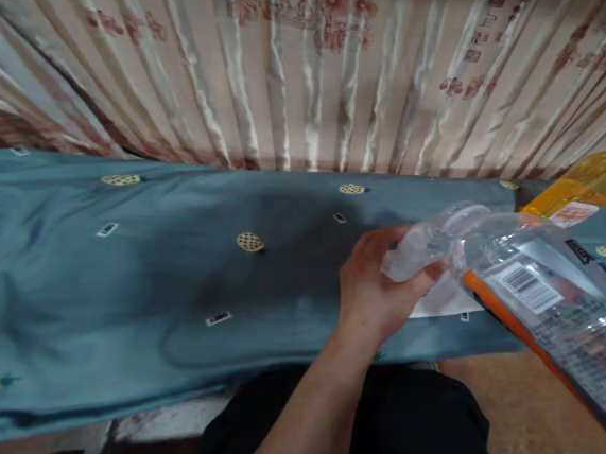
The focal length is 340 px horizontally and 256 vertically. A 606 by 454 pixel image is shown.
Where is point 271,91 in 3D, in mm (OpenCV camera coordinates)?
(-52, -338, 656)

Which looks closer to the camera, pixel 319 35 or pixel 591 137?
pixel 319 35

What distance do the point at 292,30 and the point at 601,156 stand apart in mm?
536

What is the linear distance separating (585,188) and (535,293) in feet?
1.194

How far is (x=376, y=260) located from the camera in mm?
288

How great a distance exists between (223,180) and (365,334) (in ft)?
1.199

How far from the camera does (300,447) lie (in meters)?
0.254

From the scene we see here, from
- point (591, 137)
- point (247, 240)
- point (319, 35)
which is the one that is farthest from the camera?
point (591, 137)

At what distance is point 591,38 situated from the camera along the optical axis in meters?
0.464

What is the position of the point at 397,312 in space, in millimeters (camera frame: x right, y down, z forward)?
(77, 91, 270)

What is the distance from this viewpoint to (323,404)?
0.853 feet

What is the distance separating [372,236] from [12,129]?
3.324ft

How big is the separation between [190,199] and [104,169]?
0.122 metres

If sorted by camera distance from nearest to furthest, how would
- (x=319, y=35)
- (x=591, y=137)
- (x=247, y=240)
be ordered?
(x=247, y=240) < (x=319, y=35) < (x=591, y=137)

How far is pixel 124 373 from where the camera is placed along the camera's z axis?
382mm

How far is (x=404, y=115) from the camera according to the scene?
0.653 metres

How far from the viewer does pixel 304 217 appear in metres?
0.501

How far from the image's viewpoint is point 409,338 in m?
0.381

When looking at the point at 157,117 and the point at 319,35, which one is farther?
the point at 157,117

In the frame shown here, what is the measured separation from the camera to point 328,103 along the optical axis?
0.670m

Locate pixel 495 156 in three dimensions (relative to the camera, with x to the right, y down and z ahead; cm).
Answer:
(46.4, -22.7, 72.7)

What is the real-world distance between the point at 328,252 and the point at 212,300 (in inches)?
5.87

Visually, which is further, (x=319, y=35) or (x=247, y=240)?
(x=319, y=35)
